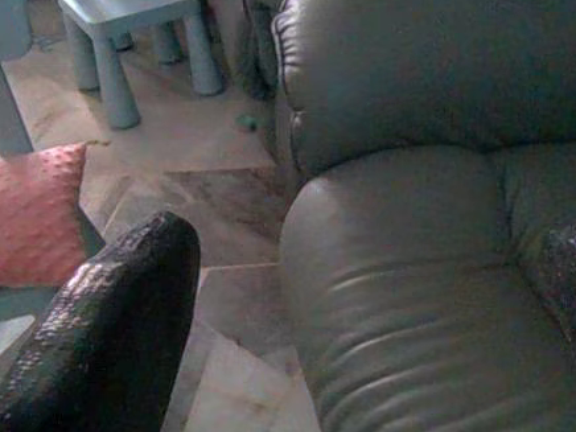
At what distance from the camera does point (498, 288) appear (centimeters)?
48.6 centimeters, roughly.
At what distance from the camera does point (246, 12) appear (centimeters)?
92.7 centimeters, roughly.
At what distance from the camera does point (365, 62) appear (centimeters)?
57.4 centimeters, roughly.
At what distance from the camera does point (492, 214) appear (centimeters)?
54.7 centimeters, roughly.
At what distance from the camera does point (507, 280) appear (centimeters)?
49.6 centimeters, roughly.
At what distance from the camera does point (291, 79) appear (centimeters)?
59.1 centimeters, roughly.
What is the distance between the camera and point (235, 41) (centimeters)?
It's about 100.9 centimeters away.
